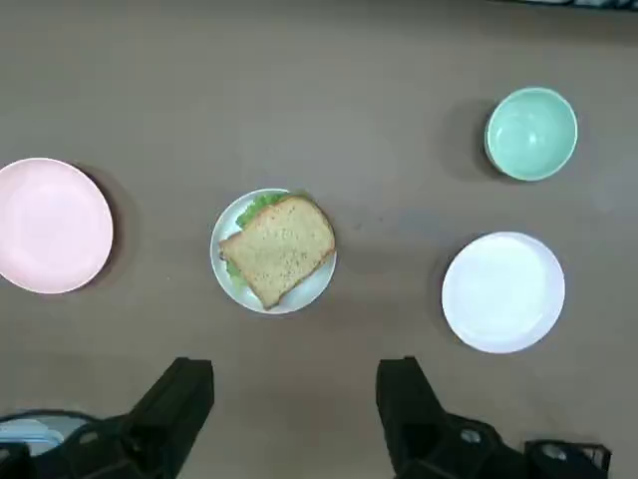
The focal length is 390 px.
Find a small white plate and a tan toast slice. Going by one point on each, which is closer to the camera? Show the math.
Small white plate: pixel (503, 283), depth ≈ 58.4 cm
Tan toast slice: pixel (286, 241), depth ≈ 51.5 cm
Compare the depths: 51.5 < 58.4
Answer: tan toast slice
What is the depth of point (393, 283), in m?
0.59
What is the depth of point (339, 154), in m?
0.57
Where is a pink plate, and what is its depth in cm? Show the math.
Pixel: (56, 222)
Edge pixels: (56, 161), (56, 292)
Apparent span = 292 - 161 = 131 px
Physical span ≈ 19.5 cm
Depth = focal length * physical span / apparent span = 390 * 19.5 / 131 = 58.1 cm
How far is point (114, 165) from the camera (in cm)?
57.2
